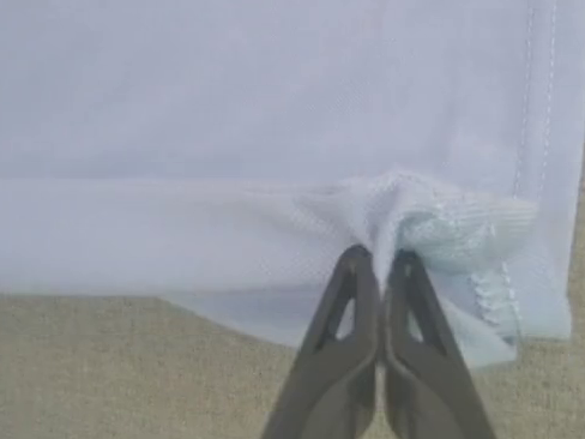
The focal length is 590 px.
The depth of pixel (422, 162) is 168 millimeters.
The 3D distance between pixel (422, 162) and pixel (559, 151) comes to 38 millimeters.
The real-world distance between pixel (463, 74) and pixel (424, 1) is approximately 26 millimeters.
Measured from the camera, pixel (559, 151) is 157 millimeters away.
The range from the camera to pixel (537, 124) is 159 millimeters.
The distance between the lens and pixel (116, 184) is 205 millimeters.
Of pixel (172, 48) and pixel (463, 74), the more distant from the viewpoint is pixel (172, 48).
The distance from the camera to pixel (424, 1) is 173 millimeters.
